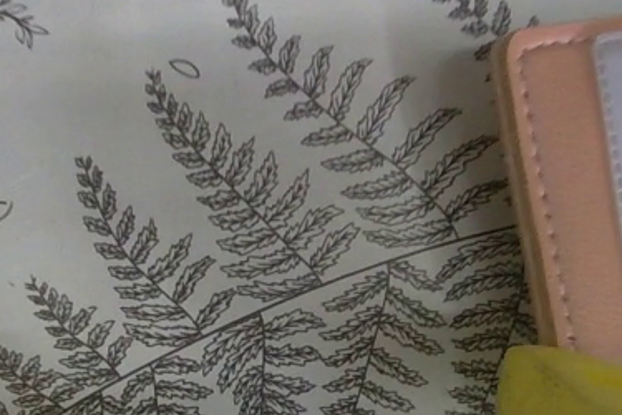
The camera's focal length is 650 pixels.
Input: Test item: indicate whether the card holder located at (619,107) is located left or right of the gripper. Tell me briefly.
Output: Going by the photo, right.
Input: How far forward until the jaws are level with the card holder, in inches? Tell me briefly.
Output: 1.0 inches ahead.
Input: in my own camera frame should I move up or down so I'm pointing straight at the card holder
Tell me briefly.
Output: Should be up.
